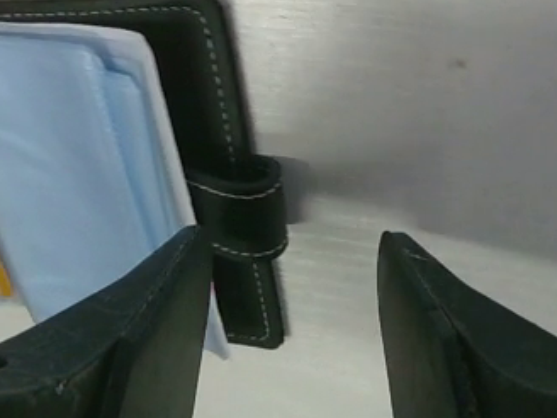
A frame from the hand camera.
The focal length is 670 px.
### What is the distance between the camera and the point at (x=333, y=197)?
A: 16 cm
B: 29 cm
A

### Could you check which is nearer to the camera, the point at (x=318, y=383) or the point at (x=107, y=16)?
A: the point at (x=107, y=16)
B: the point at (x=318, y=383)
A

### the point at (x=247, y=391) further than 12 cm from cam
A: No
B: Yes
B

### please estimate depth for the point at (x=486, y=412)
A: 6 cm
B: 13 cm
A

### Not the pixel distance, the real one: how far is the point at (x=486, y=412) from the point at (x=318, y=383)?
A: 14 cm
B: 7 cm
A

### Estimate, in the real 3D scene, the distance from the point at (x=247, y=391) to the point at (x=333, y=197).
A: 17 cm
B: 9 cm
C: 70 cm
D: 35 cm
B

